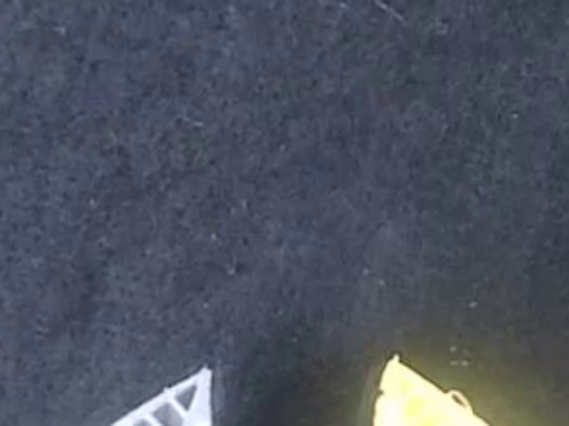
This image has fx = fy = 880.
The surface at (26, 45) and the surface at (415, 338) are 2.9 in apart.
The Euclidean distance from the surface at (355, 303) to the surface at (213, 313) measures 0.9 in.
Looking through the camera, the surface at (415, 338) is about 5.3 in away.
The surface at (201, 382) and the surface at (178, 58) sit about 2.0 in from each other.
